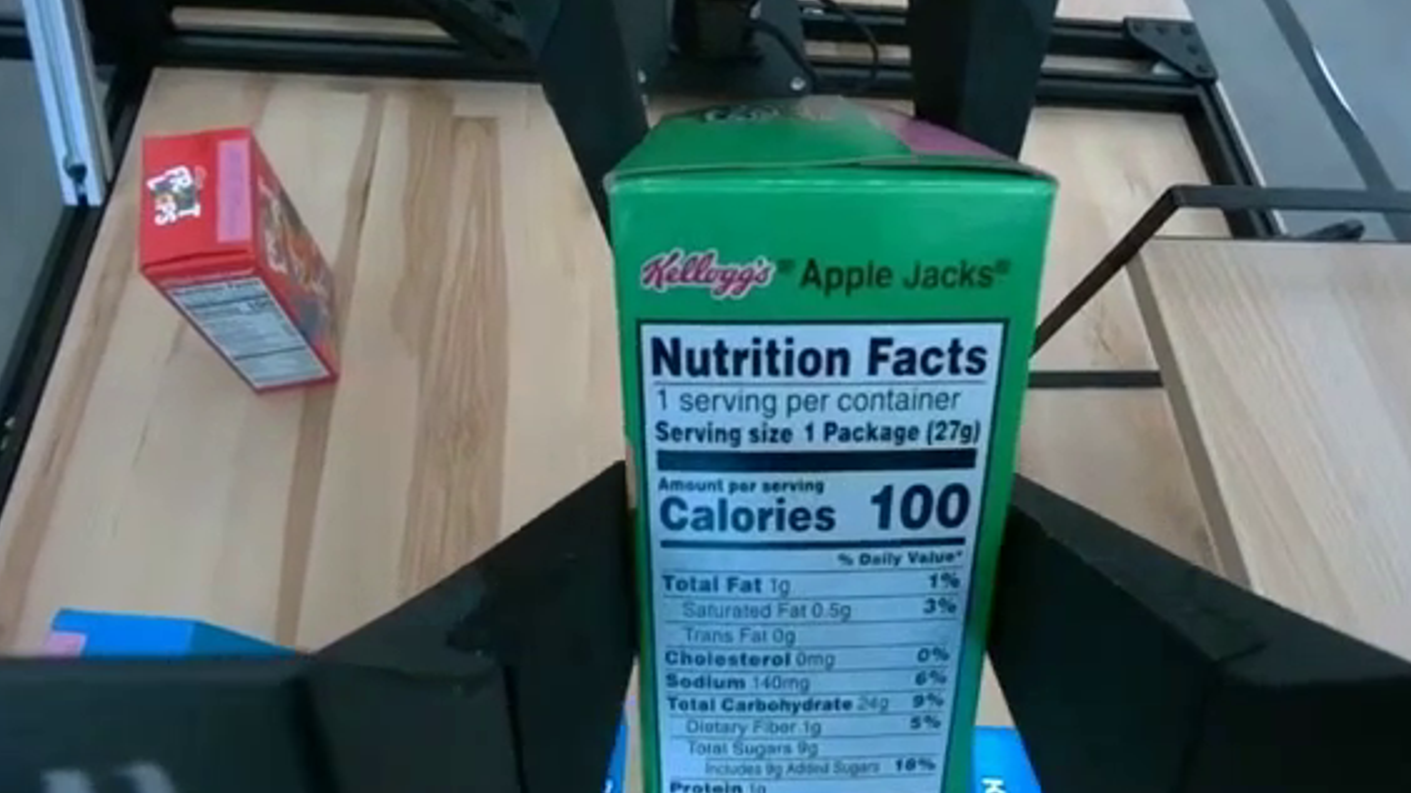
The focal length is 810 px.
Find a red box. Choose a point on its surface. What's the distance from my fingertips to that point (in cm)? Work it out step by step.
Where the fingertips would meet: pixel (809, 498), depth ≈ 10.9 cm
Red box: pixel (228, 253), depth ≈ 33.2 cm
Forward = object depth - fingertip depth = 33.2 - 10.9 = 22.3 cm
Right of the fingertips ≈ -21.8 cm
Down from the fingertips ≈ -6.2 cm
Distance = √(forward² + right² + down²) = √(22.3² + (-21.8)² + (-6.2)²) = 31.8 cm
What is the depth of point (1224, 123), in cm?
59.8
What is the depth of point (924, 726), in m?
0.098
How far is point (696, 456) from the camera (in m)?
0.085
